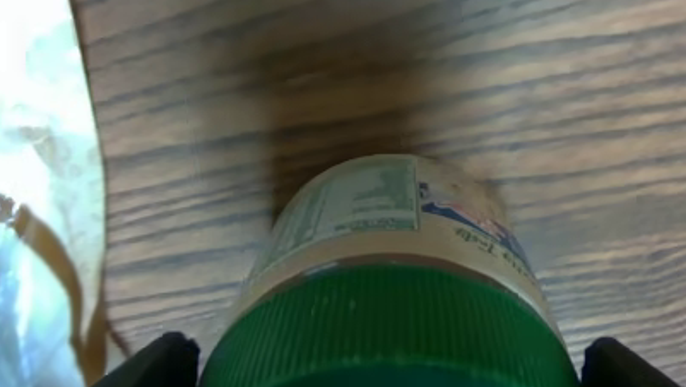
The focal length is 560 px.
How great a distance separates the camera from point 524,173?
0.148 metres

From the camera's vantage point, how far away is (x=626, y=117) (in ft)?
0.462

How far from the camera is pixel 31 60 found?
13.3cm

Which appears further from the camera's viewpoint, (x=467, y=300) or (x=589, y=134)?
(x=589, y=134)

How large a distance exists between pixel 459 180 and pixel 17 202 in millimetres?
105

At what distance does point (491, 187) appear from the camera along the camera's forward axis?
14.9 centimetres

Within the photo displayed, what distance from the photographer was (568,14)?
13.2 centimetres

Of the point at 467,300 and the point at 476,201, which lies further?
the point at 476,201

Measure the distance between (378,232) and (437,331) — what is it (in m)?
0.028

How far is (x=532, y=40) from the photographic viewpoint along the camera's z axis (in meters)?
0.134

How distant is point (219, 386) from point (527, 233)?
0.103 metres

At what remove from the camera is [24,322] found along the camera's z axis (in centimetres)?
14.5

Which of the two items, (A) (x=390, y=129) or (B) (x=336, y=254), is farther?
(A) (x=390, y=129)

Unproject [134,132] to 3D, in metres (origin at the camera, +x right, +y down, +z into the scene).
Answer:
(-0.052, -0.016, 0.147)

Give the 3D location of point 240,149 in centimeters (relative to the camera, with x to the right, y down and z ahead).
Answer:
(-2.6, -1.2, 14.7)

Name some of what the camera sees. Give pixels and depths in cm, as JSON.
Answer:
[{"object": "green ribbed lid", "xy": [394, 353], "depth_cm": 7.3}]

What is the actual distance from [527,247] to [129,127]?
0.368ft

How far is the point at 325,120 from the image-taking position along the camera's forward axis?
0.144 m
